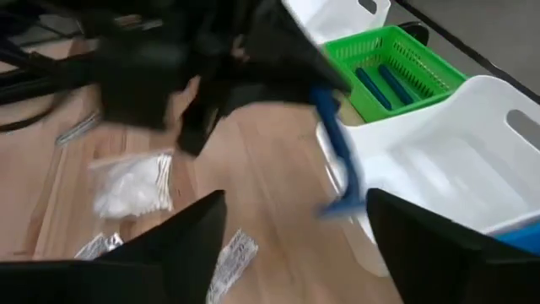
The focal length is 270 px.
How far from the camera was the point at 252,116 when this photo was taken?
381 mm

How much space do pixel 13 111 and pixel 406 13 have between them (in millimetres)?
2540

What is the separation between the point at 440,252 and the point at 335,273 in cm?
19.8

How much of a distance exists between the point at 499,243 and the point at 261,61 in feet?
0.439

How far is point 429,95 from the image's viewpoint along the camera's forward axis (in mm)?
354

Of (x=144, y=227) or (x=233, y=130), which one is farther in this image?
(x=233, y=130)

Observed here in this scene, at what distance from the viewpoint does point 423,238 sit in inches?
2.86

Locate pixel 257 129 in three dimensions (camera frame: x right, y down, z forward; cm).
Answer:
(-2.4, -2.9, 36.4)

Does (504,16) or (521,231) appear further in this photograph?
(504,16)

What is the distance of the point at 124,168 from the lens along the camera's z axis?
308 mm

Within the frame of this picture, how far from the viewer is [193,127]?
18.9 cm

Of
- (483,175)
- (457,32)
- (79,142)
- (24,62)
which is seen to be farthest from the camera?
(457,32)

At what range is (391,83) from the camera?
38.6 centimetres

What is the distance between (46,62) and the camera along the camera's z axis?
45.2 centimetres

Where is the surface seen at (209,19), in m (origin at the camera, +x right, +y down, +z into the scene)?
(-0.034, -0.068, 0.141)

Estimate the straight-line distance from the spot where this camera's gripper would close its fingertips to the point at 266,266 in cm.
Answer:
17.1

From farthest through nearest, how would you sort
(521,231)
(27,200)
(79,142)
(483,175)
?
1. (79,142)
2. (27,200)
3. (483,175)
4. (521,231)

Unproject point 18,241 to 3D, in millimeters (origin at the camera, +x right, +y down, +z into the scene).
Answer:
(-278, 98, 293)

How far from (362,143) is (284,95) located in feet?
0.490

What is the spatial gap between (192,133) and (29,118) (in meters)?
0.406

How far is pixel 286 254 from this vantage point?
259mm

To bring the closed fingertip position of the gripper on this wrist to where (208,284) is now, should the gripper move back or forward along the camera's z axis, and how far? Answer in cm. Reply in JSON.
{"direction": "back", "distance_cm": 2.3}

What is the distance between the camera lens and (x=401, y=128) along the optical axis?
0.296 metres

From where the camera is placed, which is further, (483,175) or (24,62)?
(24,62)

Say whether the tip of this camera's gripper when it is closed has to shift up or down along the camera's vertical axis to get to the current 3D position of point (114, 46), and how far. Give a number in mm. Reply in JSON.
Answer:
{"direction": "up", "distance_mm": 58}

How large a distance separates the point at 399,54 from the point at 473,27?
2.192 m

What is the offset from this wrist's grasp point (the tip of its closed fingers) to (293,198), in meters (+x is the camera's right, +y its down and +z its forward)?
(0.008, 0.032, 0.186)
